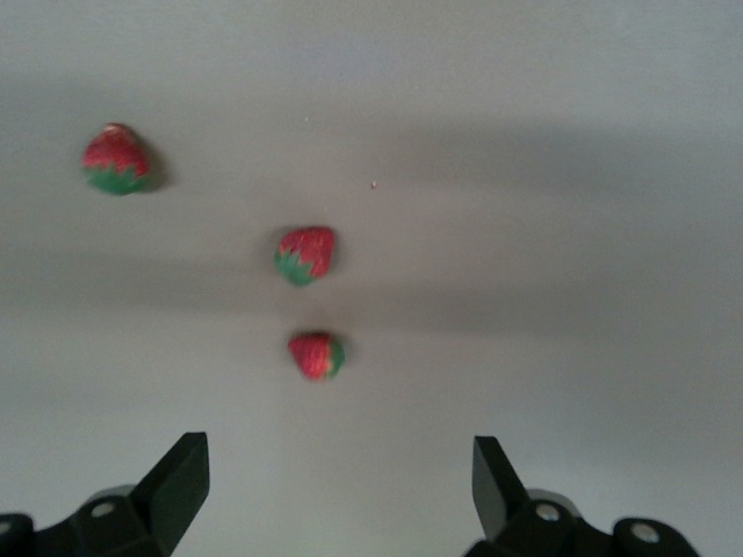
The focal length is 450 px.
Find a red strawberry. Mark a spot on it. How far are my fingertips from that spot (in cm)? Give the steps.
Where the fingertips would meet: pixel (344, 443), depth ~ 16.4 cm
Red strawberry: pixel (114, 161), depth ~ 23.0 cm
Ahead = object depth - fingertip depth = 23.0 - 16.4 = 6.6 cm
Right of the fingertips ~ -12.4 cm
Down from the fingertips ~ -12.1 cm
Total distance = sqrt(ahead**2 + right**2 + down**2) = sqrt(6.6**2 + (-12.4)**2 + (-12.1)**2) = 18.5 cm
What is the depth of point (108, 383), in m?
0.325
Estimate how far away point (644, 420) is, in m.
0.357
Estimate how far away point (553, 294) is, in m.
0.302
